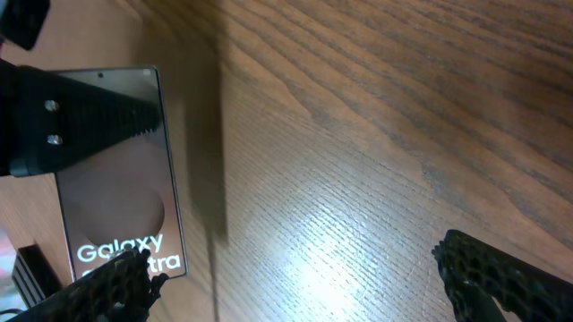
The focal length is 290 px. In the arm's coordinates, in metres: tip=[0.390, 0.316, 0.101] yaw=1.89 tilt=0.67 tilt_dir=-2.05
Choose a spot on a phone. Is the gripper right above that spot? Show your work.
Phone: at (116, 187)
Going straight down, the gripper lands at: (364, 219)
Gap right in the picture ≈ -0.157 m
Gap up in the picture ≈ 0.019 m
Picture right, in the arm's axes = (cos(yaw), sin(yaw)) = (cos(1.89), sin(1.89)) = (-0.314, 0.949)
Picture up, in the arm's axes = (-sin(yaw), cos(yaw)) = (-0.949, -0.314)
Move = gap right × picture right + gap up × picture up = -0.157 × (-0.314, 0.949) + 0.019 × (-0.949, -0.314) = (0.031, -0.155) m
New position = tip + move = (0.390, 0.316) + (0.031, -0.155) = (0.421, 0.161) m
Distance to move = √(0.031² + (-0.155)²) = 0.158 m
Lined up (within 0.02 m)? 0.158 ≥ 0.02, so no
